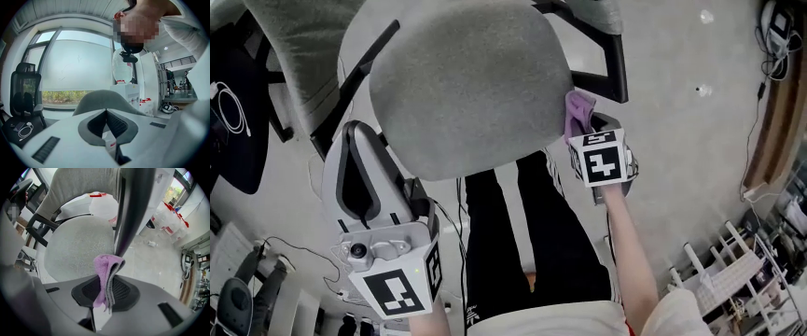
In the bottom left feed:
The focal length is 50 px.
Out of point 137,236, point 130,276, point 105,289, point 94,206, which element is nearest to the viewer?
point 105,289

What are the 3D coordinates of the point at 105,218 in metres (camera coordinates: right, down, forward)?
(-0.007, -0.316, 0.429)

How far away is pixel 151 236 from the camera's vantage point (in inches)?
24.99

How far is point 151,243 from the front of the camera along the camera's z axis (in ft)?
1.83

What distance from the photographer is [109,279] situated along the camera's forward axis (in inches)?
3.45

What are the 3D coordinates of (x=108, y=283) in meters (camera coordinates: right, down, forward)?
(0.005, 0.066, 0.087)

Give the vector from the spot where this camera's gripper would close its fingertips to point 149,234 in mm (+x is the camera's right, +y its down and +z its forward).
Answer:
(717, -315, 539)

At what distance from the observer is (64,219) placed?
804 millimetres

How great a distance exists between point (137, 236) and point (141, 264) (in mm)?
406

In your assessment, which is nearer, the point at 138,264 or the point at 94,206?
the point at 94,206

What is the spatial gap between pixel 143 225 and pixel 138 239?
0.653 feet

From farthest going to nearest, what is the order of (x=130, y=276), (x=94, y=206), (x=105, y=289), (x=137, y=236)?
(x=137, y=236)
(x=130, y=276)
(x=94, y=206)
(x=105, y=289)

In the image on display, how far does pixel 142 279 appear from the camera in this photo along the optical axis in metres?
0.48

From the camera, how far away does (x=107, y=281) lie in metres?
0.09

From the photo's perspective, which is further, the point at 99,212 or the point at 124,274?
the point at 124,274

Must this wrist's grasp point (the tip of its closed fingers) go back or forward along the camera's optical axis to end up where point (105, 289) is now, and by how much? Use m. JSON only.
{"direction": "back", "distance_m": 0.021}

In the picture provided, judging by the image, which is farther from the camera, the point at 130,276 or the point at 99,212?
the point at 130,276

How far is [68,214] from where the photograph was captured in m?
0.70

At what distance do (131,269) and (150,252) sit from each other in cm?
39.0

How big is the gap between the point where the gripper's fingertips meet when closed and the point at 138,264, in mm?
601

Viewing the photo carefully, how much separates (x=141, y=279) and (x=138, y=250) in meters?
0.38

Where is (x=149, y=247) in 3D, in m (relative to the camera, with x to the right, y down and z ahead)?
(0.627, -0.044, 0.588)

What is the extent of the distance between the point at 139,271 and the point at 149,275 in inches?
6.70

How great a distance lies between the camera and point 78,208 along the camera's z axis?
634 millimetres

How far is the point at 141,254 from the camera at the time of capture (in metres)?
0.57

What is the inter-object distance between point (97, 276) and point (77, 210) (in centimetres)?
107.3

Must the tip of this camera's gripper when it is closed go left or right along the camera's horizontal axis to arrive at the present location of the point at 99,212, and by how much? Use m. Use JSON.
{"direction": "left", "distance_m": 0.052}
